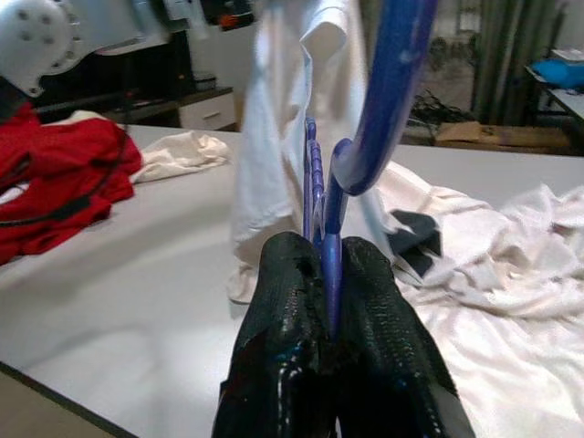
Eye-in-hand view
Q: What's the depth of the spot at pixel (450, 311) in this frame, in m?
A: 0.300
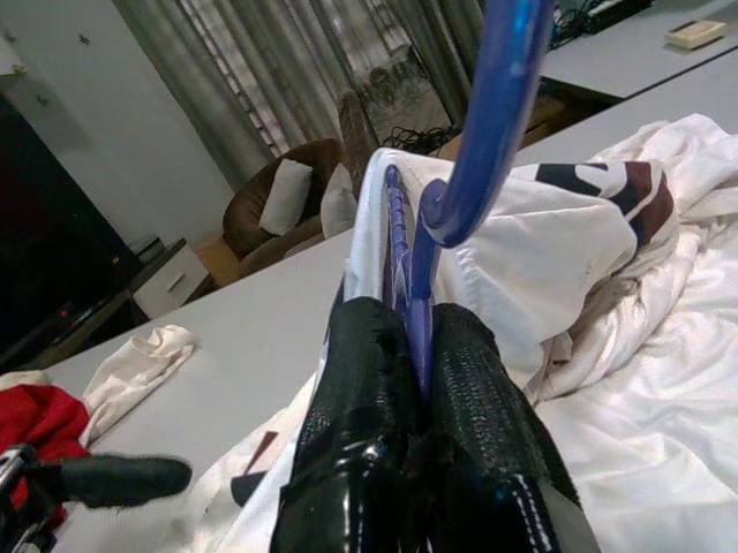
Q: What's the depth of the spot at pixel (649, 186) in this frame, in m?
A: 0.285
